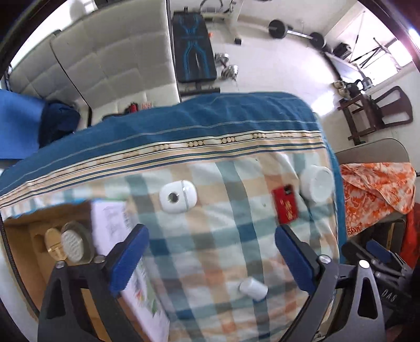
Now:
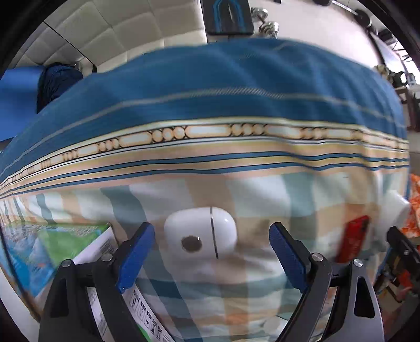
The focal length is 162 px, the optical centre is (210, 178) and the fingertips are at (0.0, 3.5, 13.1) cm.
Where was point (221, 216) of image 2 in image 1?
[188, 184]
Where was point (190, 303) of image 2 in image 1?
[176, 259]
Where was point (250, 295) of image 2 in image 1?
[216, 245]
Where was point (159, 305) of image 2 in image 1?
[153, 268]
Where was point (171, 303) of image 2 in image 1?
[162, 263]
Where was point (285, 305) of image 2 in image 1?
[250, 263]
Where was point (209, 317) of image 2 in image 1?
[191, 275]
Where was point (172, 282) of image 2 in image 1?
[162, 239]
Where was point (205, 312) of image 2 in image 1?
[187, 270]
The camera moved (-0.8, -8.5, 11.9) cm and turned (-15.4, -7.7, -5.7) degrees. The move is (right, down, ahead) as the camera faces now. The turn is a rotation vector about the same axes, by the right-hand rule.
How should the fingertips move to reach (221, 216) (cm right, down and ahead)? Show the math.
Same point in image 1: (188, 184)
Lens distortion: small
Without the rotation = (188, 184) rotated by (15.4, 7.7, 5.7) degrees = (211, 139)
Disparity in y = 139 - 216 = -77 px
Pixels from centre = 139 - 178 = -39 px
Depth = (focal length * move down - pixels from centre * move ahead) / disparity = (162 * (-8.5) - (-39) * 11.9) / (-77) = (-1377 - (-464.1)) / (-77) = -912.9 / (-77) = 11.9 cm
Right of the camera = (x - centre x) * depth / focal length = (221 - 210) * 11.9 / 162 = 0.8 cm
Down from the camera = (y - centre y) * depth / focal length = (216 - 178) * 11.9 / 162 = 2.8 cm
From the fingertips = (right, down, depth) - fingertips = (0.8, 2.8, 11.9) - (0.0, 3.5, 13.1) = (0.8, -0.7, -1.2) cm
Between the fingers? yes
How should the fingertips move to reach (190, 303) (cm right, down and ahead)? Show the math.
Same point in image 1: (176, 259)
Lens distortion: too large to triangulate
Depth: about 14.4 cm
Right of the camera: about -2.3 cm
Down from the camera: about 14.3 cm
From the fingertips = (right, down, depth) - fingertips = (-2.3, 14.3, 14.4) - (0.0, 3.5, 13.1) = (-2.3, 10.8, 1.3) cm
Between the fingers? no
